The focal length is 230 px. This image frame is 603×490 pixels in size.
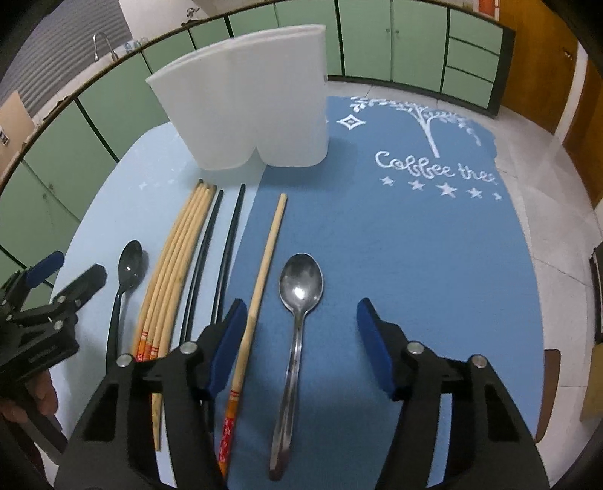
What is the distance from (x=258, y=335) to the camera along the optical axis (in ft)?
0.444

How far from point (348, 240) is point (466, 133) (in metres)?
0.223

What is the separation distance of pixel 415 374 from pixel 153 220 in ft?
0.815

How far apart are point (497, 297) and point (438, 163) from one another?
13.5cm

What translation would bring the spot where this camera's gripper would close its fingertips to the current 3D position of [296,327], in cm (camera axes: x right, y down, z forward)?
(-0.4, 1.1, 0.2)

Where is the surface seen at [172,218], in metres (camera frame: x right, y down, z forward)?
(-0.127, -0.028, 0.199)

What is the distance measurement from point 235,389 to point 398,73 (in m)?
1.830

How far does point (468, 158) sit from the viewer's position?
7.34 inches

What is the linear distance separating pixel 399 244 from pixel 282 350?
105mm

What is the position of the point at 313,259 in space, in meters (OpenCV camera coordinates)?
(0.007, 0.008, 0.149)

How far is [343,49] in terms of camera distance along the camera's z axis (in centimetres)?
118.7

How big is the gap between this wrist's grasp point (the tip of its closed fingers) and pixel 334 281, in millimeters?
30

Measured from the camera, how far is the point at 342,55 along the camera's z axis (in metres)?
1.234

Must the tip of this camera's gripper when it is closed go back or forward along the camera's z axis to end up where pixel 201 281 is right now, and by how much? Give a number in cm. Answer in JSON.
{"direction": "forward", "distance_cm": 3.1}

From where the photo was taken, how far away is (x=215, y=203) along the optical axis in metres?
0.196

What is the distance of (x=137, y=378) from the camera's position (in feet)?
0.185

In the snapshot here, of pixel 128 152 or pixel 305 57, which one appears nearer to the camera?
pixel 305 57

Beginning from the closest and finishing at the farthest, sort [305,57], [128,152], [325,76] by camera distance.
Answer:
[305,57] → [325,76] → [128,152]

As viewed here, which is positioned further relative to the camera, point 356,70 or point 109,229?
point 356,70

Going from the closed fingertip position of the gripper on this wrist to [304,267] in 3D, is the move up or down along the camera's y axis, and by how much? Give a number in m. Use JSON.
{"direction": "up", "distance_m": 0.023}

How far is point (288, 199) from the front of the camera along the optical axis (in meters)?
0.187

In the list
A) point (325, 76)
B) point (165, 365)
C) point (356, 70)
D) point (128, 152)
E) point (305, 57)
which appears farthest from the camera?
point (356, 70)

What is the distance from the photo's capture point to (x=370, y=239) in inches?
6.19

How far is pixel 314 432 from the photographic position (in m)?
0.101

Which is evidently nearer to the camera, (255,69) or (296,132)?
(255,69)

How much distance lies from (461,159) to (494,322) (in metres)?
0.165

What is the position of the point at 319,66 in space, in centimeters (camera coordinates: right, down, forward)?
(1.2, -12.5, 12.4)
